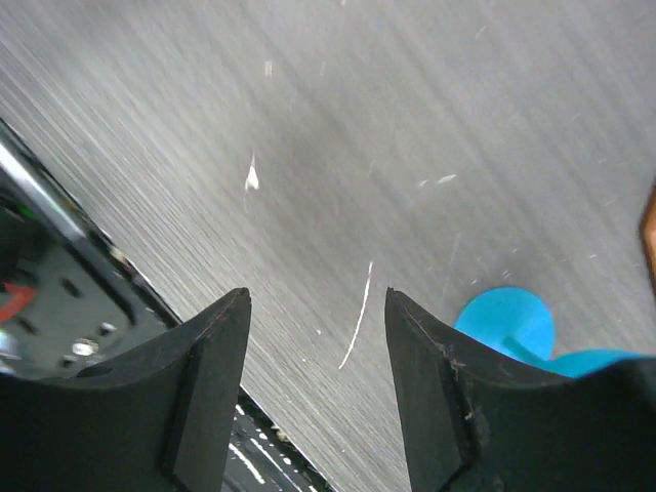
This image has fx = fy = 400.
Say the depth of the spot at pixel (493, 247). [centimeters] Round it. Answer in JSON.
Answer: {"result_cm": 28}
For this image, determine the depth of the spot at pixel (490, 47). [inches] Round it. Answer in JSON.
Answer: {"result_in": 10}
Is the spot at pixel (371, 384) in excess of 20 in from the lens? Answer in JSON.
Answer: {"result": false}
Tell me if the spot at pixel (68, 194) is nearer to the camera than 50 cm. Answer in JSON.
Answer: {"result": true}
